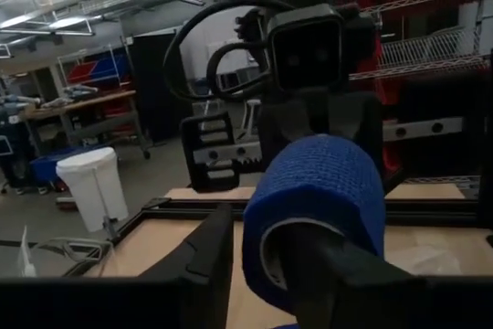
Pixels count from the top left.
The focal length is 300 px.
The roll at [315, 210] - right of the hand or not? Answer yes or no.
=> Yes.
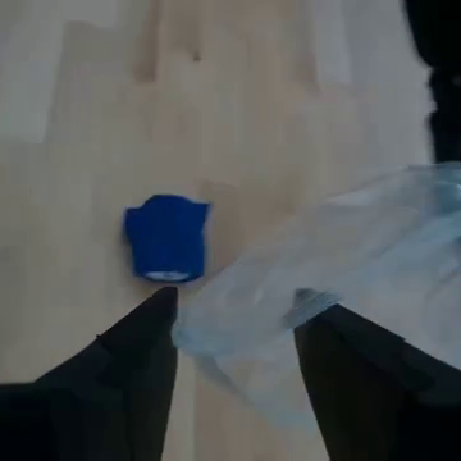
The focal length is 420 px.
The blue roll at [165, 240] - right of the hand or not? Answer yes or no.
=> No.
